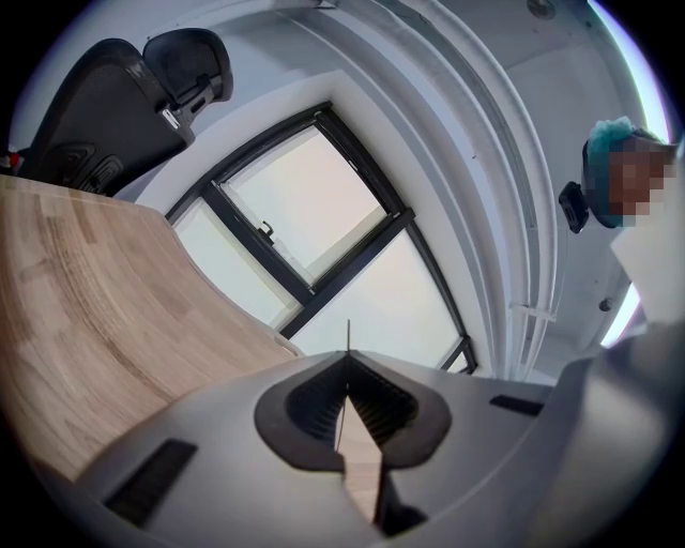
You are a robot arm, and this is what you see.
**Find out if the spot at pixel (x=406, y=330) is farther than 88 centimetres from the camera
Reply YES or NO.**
YES

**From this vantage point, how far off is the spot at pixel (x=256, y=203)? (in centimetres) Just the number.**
77.3

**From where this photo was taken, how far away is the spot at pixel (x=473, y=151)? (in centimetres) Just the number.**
55.5

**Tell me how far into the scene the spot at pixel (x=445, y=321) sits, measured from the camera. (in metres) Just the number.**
1.442

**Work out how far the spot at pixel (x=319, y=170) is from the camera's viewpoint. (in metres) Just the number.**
0.853

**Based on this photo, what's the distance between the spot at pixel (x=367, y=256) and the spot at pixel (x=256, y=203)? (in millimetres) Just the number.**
690

